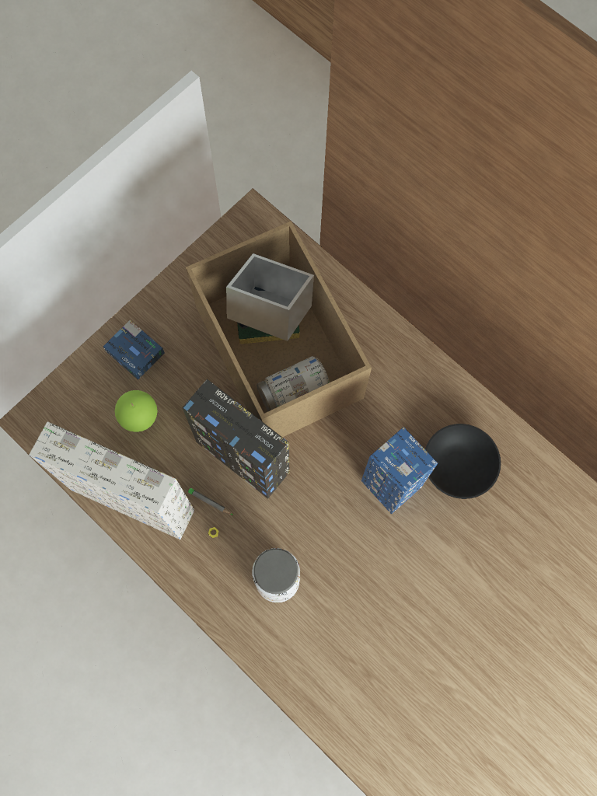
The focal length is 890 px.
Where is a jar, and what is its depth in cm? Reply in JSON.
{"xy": [292, 382], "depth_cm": 156.3}
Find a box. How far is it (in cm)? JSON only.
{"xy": [238, 438], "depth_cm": 138.0}
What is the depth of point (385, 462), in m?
1.397
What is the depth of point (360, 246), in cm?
217.6
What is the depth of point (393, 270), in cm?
213.7
